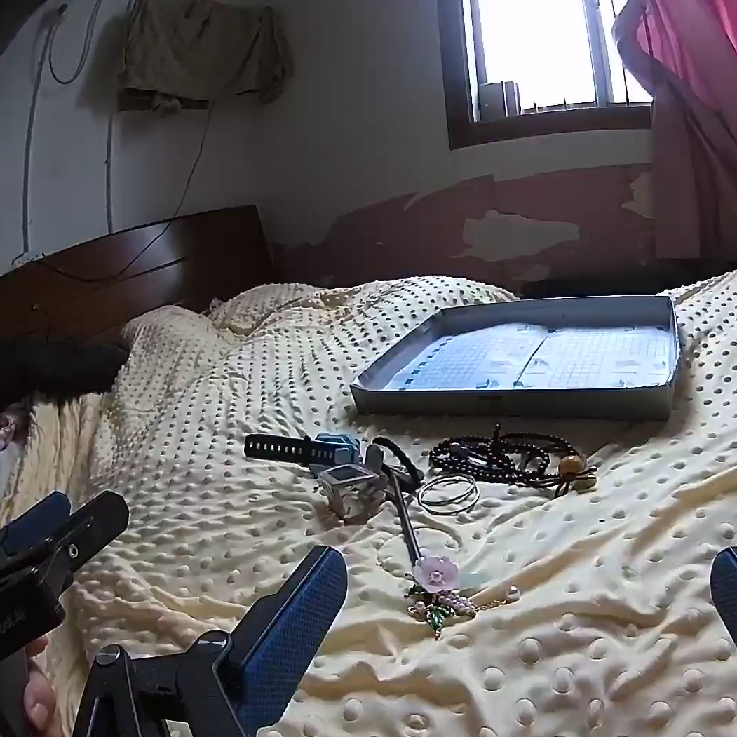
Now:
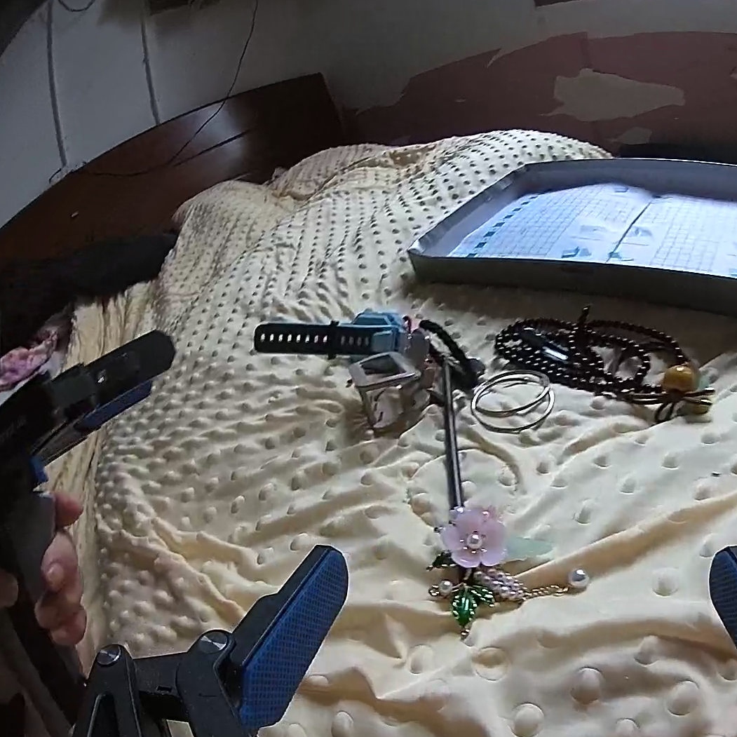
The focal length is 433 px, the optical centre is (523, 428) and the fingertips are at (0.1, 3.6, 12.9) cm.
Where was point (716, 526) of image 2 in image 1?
[605, 548]
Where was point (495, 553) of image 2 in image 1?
[452, 583]
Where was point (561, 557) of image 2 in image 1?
[499, 581]
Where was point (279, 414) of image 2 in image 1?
[261, 511]
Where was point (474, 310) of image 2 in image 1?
[409, 433]
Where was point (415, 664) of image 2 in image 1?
[404, 659]
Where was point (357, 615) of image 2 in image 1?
[355, 631]
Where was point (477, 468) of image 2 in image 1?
[428, 539]
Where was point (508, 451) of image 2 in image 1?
[450, 527]
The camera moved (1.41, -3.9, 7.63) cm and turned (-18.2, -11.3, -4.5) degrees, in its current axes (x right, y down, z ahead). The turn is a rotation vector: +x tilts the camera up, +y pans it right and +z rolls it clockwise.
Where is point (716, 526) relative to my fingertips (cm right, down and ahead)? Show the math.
Same point in image 1: (605, 548)
Lens distortion: significant, but it mostly cancels in the depth
Without the rotation = (605, 548) rotated by (18.2, 11.3, 4.5) degrees = (689, 419)
Parallax in y = 419 - 526 = -107 px
Pixels from centre = 419 - 428 = -9 px
Depth = (focal length * move down - pixels from centre * move ahead) / parallax = (433 * (-3.9) - (-9) * 7.63) / (-107) = (-1688.7 - (-68.67)) / (-107) = -1620.03 / (-107) = 15.1 cm
Right of the camera: about 7.4 cm
Down from the camera: about 3.8 cm
Offset = (right, down, depth) - fingertips = (7.4, 3.8, 15.1) - (0.1, 3.6, 12.9) = (7.3, 0.2, 2.2) cm
Would the fingertips close on that exact spot? no
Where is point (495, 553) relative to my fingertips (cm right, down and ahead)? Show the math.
Same point in image 1: (452, 583)
Lens distortion: small
Without the rotation = (452, 583) rotated by (18.2, 11.3, 4.5) degrees = (534, 436)
Parallax in y = 436 - 553 = -117 px
Pixels from centre = 436 - 428 = 8 px
Depth = (focal length * move down - pixels from centre * move ahead) / parallax = (433 * (-3.9) - 8 * 7.63) / (-117) = (-1688.7 - 61.04) / (-117) = -1749.74 / (-117) = 15.0 cm
Right of the camera: about -1.0 cm
Down from the camera: about 4.5 cm
Offset = (right, down, depth) - fingertips = (-1.0, 4.5, 15.0) - (0.1, 3.6, 12.9) = (-1.1, 0.9, 2.1) cm
Would the fingertips close on that exact spot? no
